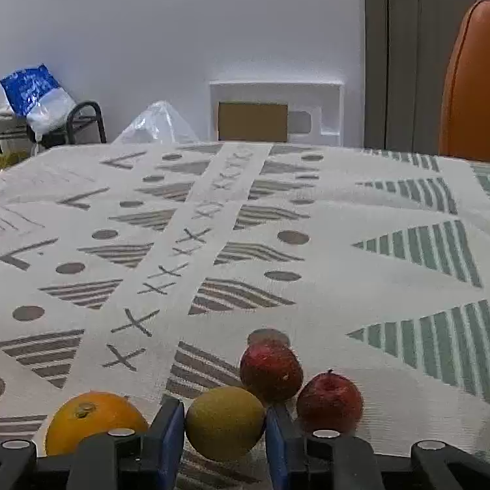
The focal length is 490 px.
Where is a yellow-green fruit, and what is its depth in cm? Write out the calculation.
Location: (223, 419)
Edge pixels: (224, 387), (224, 461)
Size in the image = 461 − 387 = 74 px
True size ≈ 2.1 cm
Depth = focal length × true size / size in the image = 490 × 2.1 / 74 = 13.9 cm
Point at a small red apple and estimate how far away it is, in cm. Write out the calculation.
Location: (328, 401)
Edge pixels: (297, 401), (362, 402)
Size in the image = √((362 − 297)² + (402 − 401)²) = 65 px
True size ≈ 2.4 cm
Depth = focal length × true size / size in the image = 490 × 2.4 / 65 = 18.1 cm
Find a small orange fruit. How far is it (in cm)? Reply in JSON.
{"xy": [92, 413], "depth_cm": 15.6}
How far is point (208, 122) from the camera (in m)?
1.675
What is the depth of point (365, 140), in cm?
154.5
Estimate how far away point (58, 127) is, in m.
1.713
